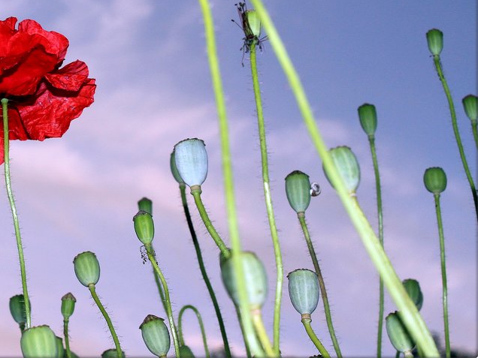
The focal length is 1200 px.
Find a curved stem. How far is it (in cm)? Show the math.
Location: (267, 196)
Edges: (254, 40), (279, 351)
Apparent span = √((279 - 254)² + (351 - 40)²) = 312 px
True span ≈ 12.3 cm
Distance = focal length × true span / apparent span = 1200 × 12.3 / 312 = 47.3 cm
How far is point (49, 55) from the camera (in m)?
0.692
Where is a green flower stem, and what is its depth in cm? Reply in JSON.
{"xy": [225, 151], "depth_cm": 33.0}
